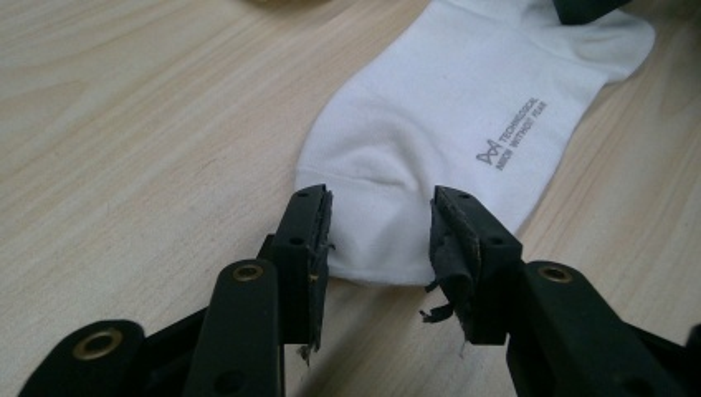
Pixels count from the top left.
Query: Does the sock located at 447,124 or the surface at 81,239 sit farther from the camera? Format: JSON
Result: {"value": "sock located at 447,124"}
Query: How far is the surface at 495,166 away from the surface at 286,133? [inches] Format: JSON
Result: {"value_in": 2.9}
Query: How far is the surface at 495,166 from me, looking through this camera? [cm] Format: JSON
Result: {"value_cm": 12.1}
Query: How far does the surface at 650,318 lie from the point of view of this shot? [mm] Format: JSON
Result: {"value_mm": 115}
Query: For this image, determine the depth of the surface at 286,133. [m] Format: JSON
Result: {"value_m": 0.132}
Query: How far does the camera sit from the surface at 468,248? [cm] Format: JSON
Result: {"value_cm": 7.5}
